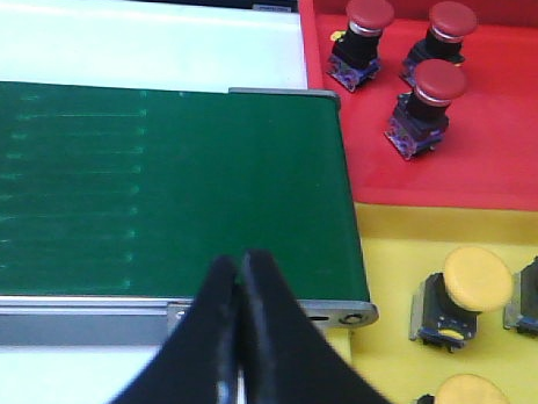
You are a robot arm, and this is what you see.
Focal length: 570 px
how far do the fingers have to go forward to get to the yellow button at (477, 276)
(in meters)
Around 0.170 m
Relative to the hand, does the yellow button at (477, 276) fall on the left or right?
Right
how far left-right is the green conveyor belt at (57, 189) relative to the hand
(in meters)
Left by 0.110 m
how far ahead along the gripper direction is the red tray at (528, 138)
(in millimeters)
Around 352 mm
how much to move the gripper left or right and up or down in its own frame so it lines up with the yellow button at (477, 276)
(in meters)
Right by 0.126 m, then down by 0.107 m
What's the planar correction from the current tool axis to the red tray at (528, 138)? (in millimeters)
Right by 236 mm, then down by 94 mm
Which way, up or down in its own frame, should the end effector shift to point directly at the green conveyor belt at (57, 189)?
Down
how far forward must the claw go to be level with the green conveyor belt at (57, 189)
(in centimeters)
Around 20.5 cm
